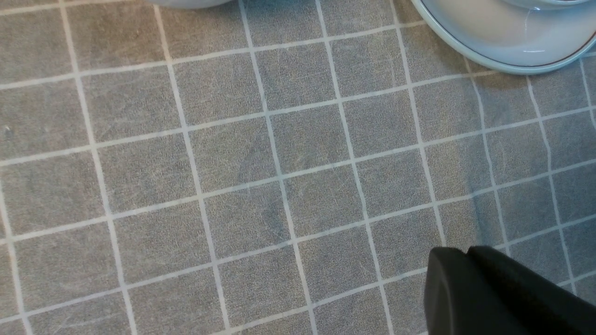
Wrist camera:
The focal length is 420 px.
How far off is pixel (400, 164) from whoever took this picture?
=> The camera is 27.2 centimeters from pixel (400, 164).
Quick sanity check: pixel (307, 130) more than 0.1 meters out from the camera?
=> Yes.
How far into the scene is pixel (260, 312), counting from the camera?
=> 24.5 centimeters.
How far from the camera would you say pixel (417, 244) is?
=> Close to 27.2 centimeters.
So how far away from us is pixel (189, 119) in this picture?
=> About 24.1 centimeters from the camera.
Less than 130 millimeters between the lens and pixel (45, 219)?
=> No.
